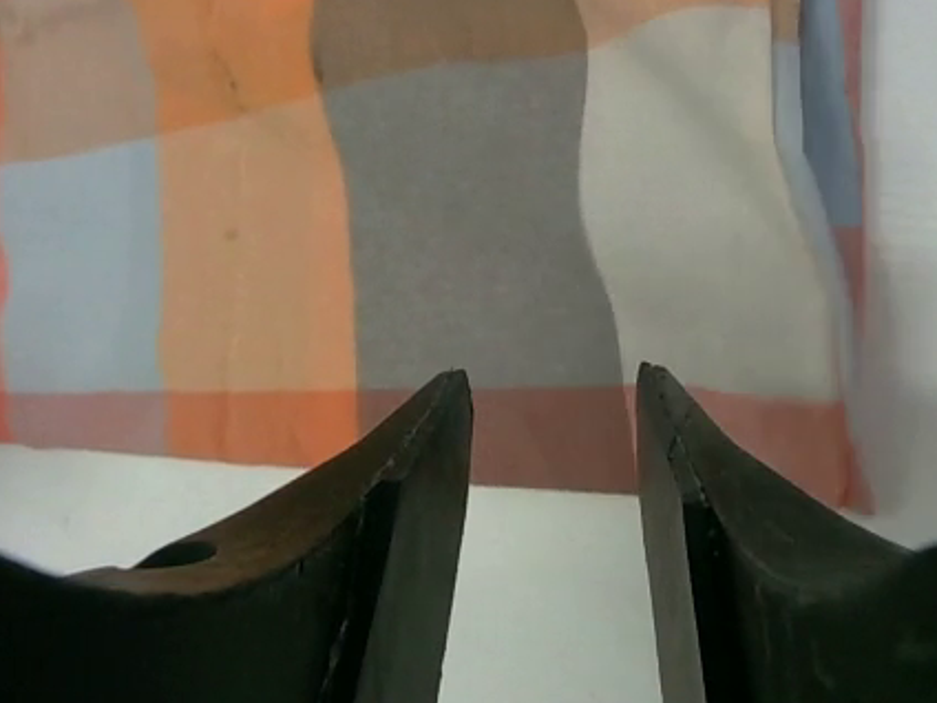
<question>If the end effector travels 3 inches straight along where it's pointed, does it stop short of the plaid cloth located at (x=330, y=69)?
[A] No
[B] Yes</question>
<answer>B</answer>
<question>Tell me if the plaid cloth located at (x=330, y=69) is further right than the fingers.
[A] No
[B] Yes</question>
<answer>A</answer>
